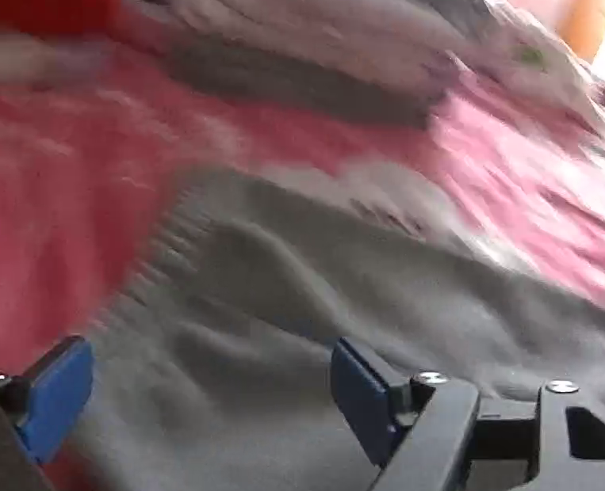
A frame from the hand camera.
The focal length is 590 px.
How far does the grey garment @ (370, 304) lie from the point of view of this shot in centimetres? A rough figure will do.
Approx. 29 centimetres.
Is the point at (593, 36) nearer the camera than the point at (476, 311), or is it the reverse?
The point at (476, 311).
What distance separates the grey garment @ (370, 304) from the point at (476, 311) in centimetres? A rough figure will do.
Approx. 7 centimetres.
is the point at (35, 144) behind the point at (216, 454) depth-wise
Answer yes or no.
Yes.
